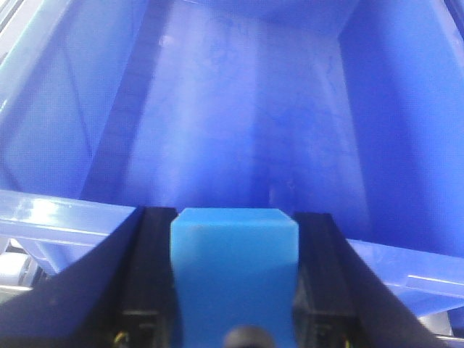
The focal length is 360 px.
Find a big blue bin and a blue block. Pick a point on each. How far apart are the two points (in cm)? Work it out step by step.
Big blue bin: at (288, 105), depth ≈ 47.4 cm
Blue block: at (234, 257), depth ≈ 9.4 cm
Offset across the image ≈ 12.8 cm
Depth offset = 47.4 - 9.4 = 38.0 cm
Total distance = √(offset across the image² + depth offset²) = √(12.8² + 38.0²) = 40.1 cm
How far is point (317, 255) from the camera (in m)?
0.089
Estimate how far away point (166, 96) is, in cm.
43.9
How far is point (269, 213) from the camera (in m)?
0.103
